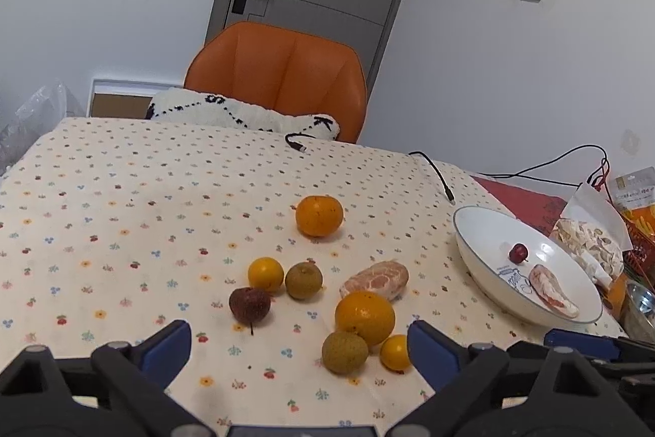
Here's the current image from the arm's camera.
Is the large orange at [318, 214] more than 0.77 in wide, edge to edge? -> Yes.
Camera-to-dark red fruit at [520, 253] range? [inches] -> 15.6 in.
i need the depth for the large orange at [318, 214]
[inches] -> 12.9 in.
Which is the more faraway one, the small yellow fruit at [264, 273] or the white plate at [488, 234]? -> The white plate.
